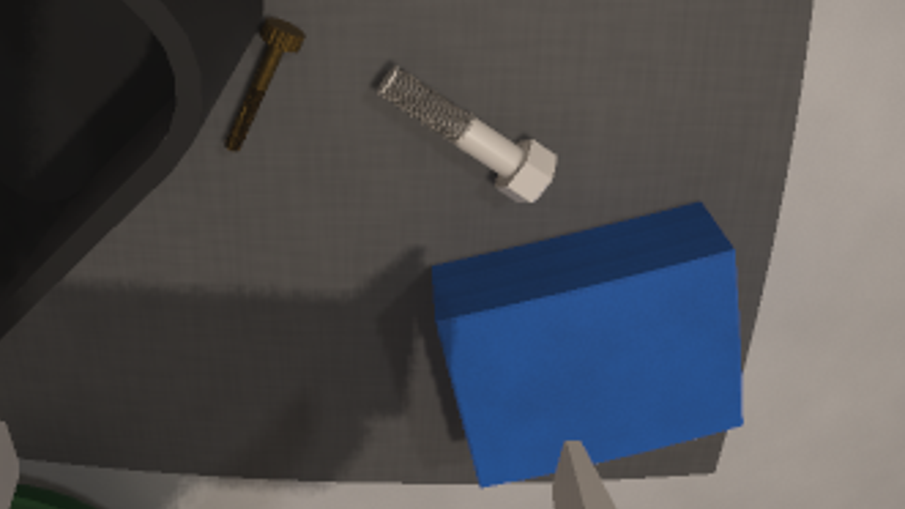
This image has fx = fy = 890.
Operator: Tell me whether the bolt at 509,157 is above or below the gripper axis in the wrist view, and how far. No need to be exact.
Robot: Up 0.01 m
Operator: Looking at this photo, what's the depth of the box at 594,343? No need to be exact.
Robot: Around 0.19 m
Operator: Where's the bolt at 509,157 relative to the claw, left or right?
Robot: Right
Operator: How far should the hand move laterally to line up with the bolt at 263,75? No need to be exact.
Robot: Left 0.01 m
